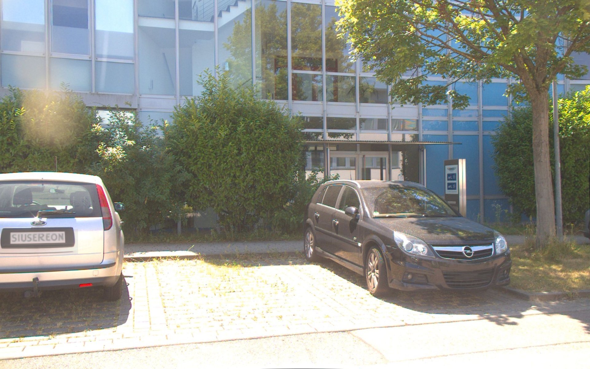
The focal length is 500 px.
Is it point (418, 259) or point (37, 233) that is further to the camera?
point (418, 259)

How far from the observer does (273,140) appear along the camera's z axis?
1176 centimetres

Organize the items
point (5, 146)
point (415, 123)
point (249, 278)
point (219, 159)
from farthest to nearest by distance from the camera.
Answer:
point (415, 123), point (219, 159), point (5, 146), point (249, 278)

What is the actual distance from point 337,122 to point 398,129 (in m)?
2.77

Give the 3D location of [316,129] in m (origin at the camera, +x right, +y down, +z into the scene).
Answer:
(0.55, -1.65, 16.61)

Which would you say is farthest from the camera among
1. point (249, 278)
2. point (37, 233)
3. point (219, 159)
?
point (219, 159)

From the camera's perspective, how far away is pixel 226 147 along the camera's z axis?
11415 mm

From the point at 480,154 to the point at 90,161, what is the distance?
43.9 feet

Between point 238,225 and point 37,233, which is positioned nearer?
point 37,233

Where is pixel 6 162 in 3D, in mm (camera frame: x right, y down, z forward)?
(-5935, -360, 10026)

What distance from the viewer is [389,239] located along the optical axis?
248 inches

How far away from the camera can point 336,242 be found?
7.92 metres

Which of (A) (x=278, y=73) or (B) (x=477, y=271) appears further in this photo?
(A) (x=278, y=73)

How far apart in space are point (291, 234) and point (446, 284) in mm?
7495

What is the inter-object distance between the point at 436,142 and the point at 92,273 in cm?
1470

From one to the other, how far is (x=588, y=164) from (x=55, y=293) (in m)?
13.9

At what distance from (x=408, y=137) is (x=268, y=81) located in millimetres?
6423

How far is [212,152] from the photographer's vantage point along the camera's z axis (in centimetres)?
1130

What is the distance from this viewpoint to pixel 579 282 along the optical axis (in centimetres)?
693

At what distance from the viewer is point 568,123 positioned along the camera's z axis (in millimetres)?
14220

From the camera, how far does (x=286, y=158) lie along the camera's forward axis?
1226 cm

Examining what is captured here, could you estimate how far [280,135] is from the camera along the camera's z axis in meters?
12.0

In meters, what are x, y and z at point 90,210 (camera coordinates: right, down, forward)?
(-2.74, 0.36, 6.50)
